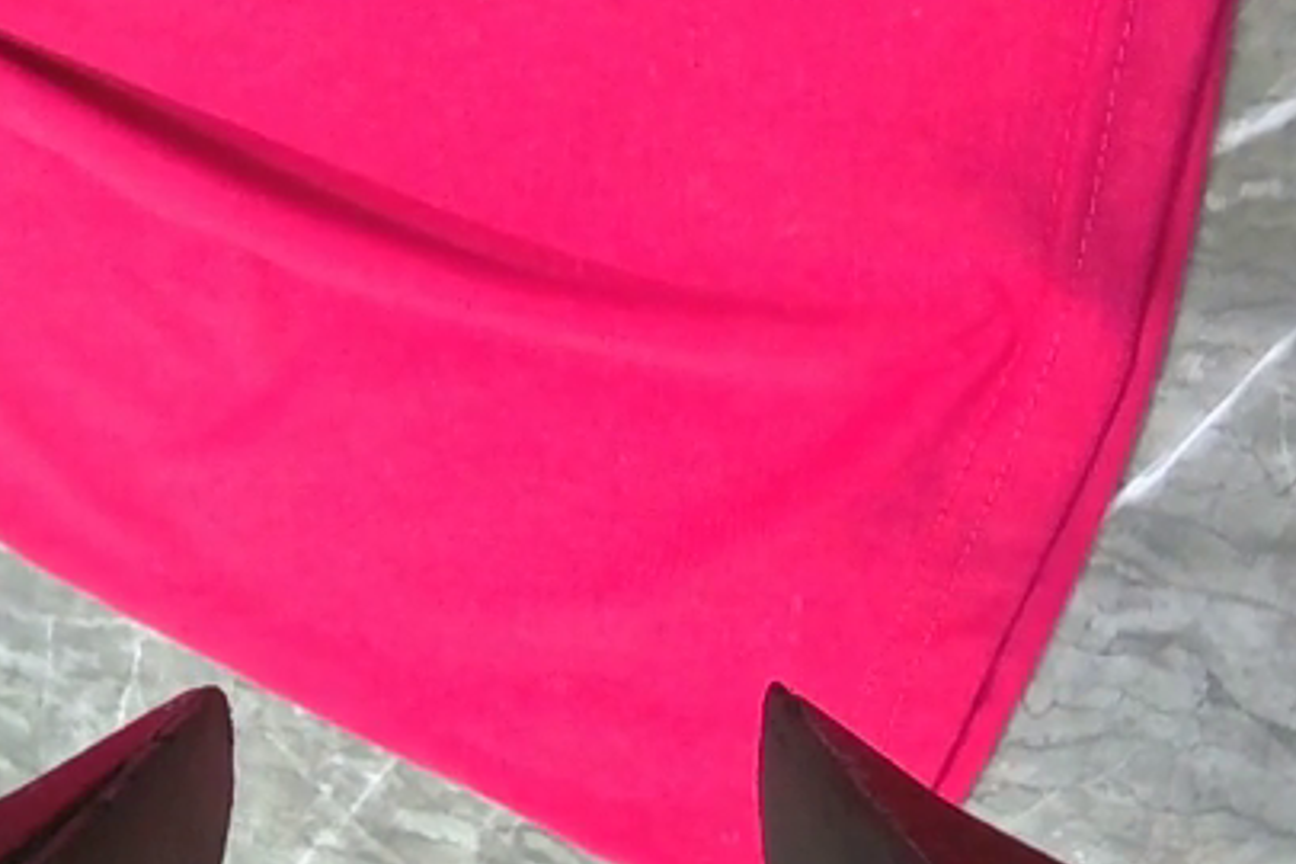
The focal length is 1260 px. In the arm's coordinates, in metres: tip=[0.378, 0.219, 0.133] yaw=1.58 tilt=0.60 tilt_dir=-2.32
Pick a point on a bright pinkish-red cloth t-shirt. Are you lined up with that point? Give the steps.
Bright pinkish-red cloth t-shirt: pixel (548, 270)
Where the gripper would land if lowered vertically: (782, 412)
Gap right in the picture: about -0.050 m
Gap up in the picture: about 0.021 m
Picture right, in the arm's axes = (cos(yaw), sin(yaw)) = (cos(1.58), sin(1.58)) = (-0.009, 1.000)
Picture up, in the arm's axes = (-sin(yaw), cos(yaw)) = (-1.000, -0.009)
Move = gap right * picture right + gap up * picture up = -0.050 * (-0.009, 1.000) + 0.021 * (-1.000, -0.009) = (-0.021, -0.050) m
Goal = tip + move = (0.378, 0.219) + (-0.021, -0.050) = (0.357, 0.169) m
Distance to move = sqrt((-0.021)^2 + (-0.050)^2) = 0.054 m
Lined up (within 0.02 m)? 0.054 >= 0.02, so no
